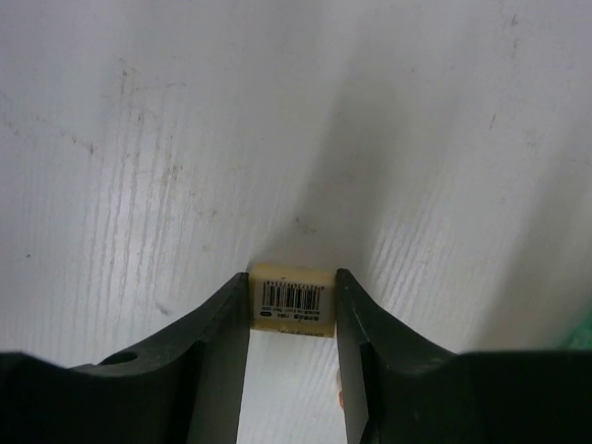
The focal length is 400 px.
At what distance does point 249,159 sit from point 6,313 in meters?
0.115

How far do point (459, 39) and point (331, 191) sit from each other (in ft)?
0.212

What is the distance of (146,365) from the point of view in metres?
0.069

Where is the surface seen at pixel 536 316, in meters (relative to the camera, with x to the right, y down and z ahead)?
(0.093, 0.036, 0.150)

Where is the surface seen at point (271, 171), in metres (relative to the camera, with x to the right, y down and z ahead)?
(-0.009, -0.018, 0.141)

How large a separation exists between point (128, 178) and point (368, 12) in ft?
0.323

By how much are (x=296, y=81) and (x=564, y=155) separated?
0.095m

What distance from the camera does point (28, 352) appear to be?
6.43 inches

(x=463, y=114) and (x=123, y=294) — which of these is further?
(x=123, y=294)

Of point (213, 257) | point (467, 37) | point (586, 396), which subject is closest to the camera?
point (586, 396)

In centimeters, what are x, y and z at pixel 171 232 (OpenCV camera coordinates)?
(-4.6, 0.4, 14.8)

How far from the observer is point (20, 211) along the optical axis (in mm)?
149

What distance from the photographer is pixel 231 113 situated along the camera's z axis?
137 mm

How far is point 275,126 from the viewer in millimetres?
137

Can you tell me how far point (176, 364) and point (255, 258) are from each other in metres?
0.082

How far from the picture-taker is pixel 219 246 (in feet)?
0.488

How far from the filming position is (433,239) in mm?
145

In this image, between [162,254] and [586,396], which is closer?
[586,396]

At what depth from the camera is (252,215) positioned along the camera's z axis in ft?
0.477

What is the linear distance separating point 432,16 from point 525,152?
0.055m

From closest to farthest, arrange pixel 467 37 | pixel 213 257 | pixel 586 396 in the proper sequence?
1. pixel 586 396
2. pixel 467 37
3. pixel 213 257

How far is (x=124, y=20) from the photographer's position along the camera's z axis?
13.1 centimetres

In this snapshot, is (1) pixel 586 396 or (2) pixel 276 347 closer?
(1) pixel 586 396
